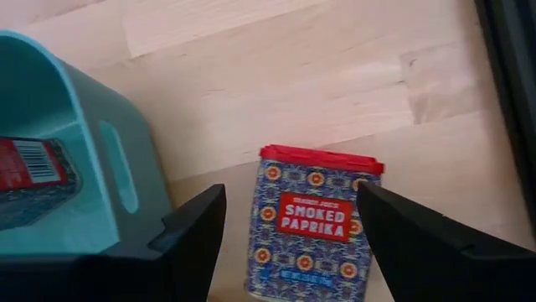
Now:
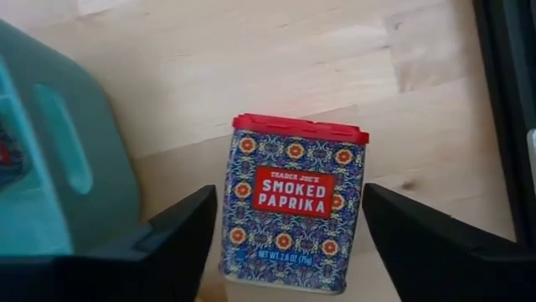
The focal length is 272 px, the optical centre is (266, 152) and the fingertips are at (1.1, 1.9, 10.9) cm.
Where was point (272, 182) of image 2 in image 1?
[295, 207]
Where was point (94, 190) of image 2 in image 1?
[139, 209]
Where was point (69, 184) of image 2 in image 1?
[122, 203]
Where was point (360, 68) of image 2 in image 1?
[377, 101]
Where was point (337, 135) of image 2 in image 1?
[354, 165]
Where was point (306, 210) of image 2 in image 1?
[325, 233]
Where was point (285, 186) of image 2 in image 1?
[306, 211]
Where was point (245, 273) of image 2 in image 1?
[269, 292]
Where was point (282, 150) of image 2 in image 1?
[304, 178]
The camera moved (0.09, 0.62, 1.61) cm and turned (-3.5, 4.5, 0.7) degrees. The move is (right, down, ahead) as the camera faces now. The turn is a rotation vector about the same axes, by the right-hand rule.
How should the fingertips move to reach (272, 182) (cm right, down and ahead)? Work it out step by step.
In image 1: (295, 207)
Lens distortion: small
With the camera's turn undone = (295, 207) rotated by (3.5, -4.5, -0.7) degrees = (274, 189)
Disparity in y = 189 - 182 = 7 px, too small to triangulate
Estimated depth: about 13.0 cm
Right of the camera = (x - centre x) * depth / focal length = (272 - 266) * 13.0 / 272 = 0.3 cm
Down from the camera = (y - centre y) * depth / focal length = (182 - 152) * 13.0 / 272 = 1.4 cm
Offset = (right, down, depth) - fingertips = (0.3, 1.4, 13.0) - (1.1, 1.9, 10.9) = (-0.8, -0.5, 2.1) cm
Would closing now pinch that exact spot? no
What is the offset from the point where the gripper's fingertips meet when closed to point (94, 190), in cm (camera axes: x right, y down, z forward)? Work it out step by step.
In image 1: (139, 209)
Lens distortion: small, but the point shifts too little to triangulate reliably
Estimated depth: about 12.4 cm
Right of the camera = (x - centre x) * depth / focal length = (94 - 266) * 12.4 / 272 = -7.8 cm
Down from the camera = (y - centre y) * depth / focal length = (190 - 152) * 12.4 / 272 = 1.7 cm
Offset = (right, down, depth) - fingertips = (-7.8, 1.7, 12.4) - (1.1, 1.9, 10.9) = (-8.9, -0.2, 1.5) cm
Would closing now pinch that exact spot? no
